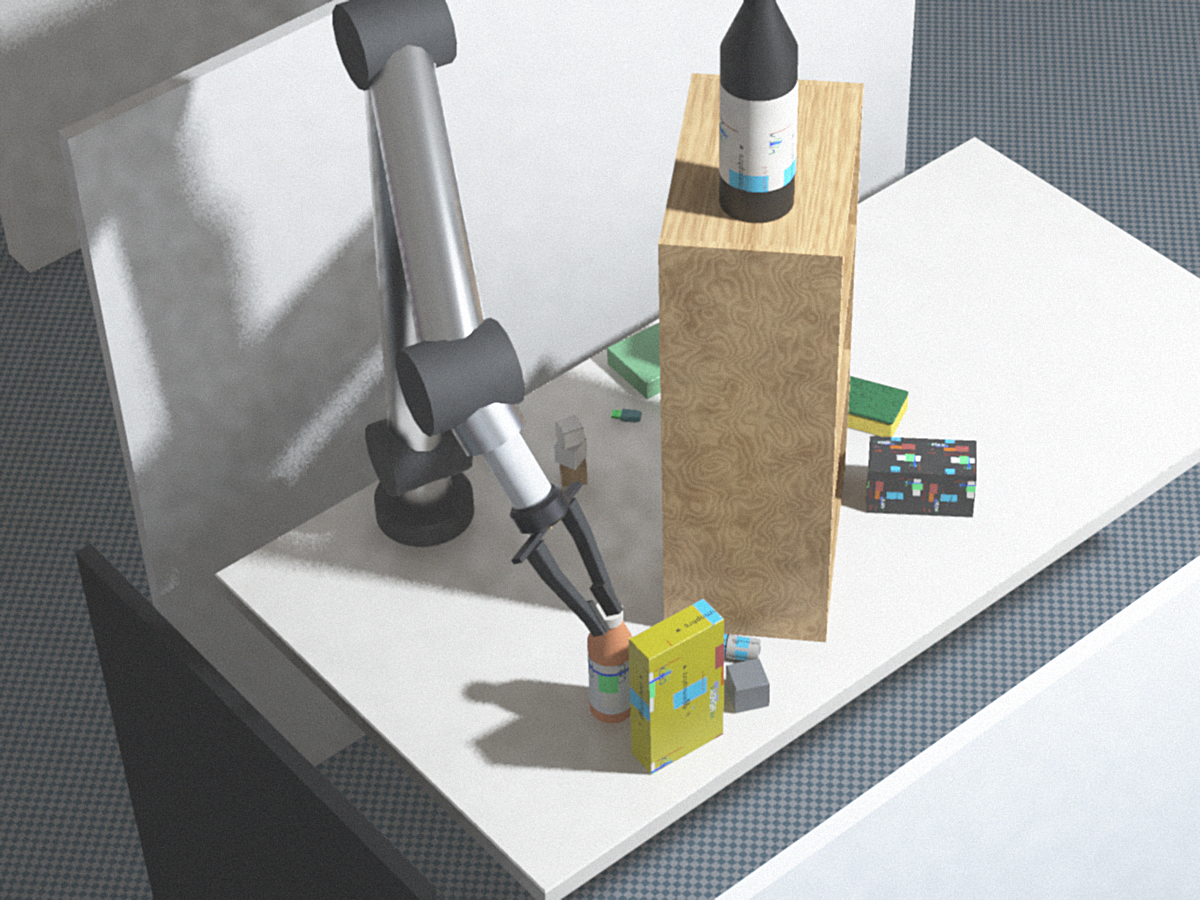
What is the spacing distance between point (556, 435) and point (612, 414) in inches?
5.06

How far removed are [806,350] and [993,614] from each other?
1238 millimetres

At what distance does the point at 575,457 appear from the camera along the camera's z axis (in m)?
3.268

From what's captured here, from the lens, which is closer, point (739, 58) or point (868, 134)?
point (739, 58)

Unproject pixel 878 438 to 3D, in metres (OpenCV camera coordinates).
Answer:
(0.326, -0.013, 3.249)

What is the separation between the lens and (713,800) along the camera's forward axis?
372.2cm

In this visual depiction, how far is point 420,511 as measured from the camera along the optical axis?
127.00 inches

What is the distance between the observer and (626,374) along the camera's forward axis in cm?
342.8

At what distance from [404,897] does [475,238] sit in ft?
3.225

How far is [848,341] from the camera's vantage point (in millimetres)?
3169

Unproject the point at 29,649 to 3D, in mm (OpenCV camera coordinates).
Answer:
(-814, 285, 3955)

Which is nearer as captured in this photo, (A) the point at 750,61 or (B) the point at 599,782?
(A) the point at 750,61

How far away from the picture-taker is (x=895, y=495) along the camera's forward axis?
3.233 m

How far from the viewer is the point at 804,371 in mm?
2835

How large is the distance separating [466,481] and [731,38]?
0.806m

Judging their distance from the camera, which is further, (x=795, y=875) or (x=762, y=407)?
(x=762, y=407)

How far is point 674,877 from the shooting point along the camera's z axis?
3.630m
